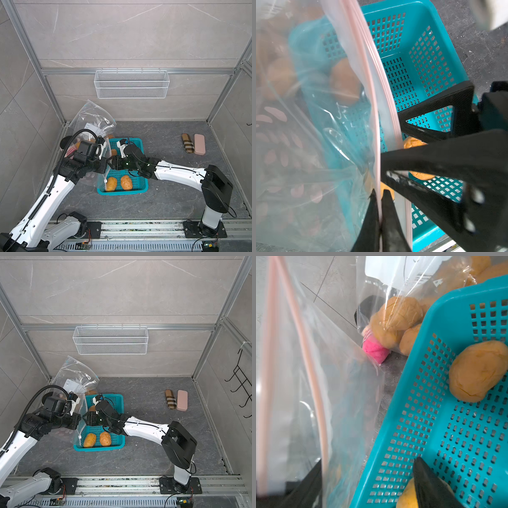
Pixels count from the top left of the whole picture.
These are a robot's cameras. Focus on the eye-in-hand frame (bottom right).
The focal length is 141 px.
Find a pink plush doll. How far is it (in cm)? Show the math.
Location: (374, 350)
Endpoints: (364, 337), (385, 359)
Apparent size = √((385 − 364)² + (359 − 337)²) = 30 px
Physical size ≈ 7.9 cm
Distance = focal length × physical size ÷ apparent size = 141 × 7.9 ÷ 30 = 37.1 cm
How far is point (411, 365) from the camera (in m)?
0.20
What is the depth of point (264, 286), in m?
0.37
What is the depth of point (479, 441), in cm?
20.2
